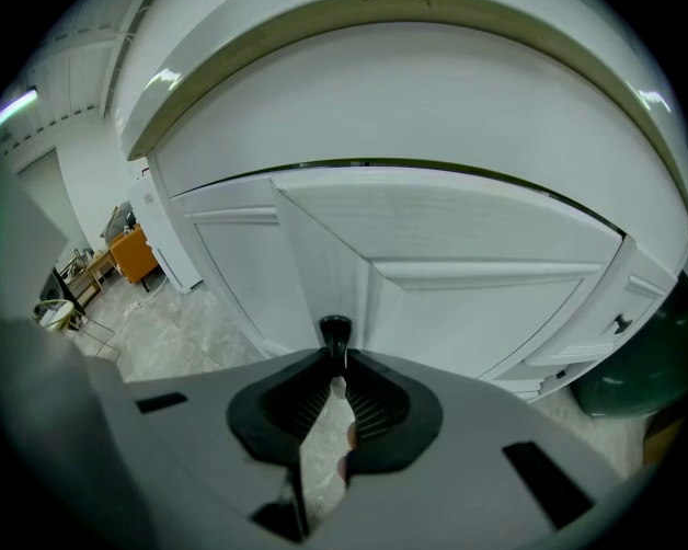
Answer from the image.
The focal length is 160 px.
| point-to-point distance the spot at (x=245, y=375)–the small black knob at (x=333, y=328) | 2.2 in |
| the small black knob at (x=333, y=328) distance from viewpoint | 4.1 in |
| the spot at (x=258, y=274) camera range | 8.8 in |
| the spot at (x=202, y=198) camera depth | 6.2 in |
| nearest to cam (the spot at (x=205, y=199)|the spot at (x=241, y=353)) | the spot at (x=205, y=199) |
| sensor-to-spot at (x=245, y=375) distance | 2.5 in |
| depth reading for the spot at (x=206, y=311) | 32.4 in |
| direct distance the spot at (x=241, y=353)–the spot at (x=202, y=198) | 28.3 in |
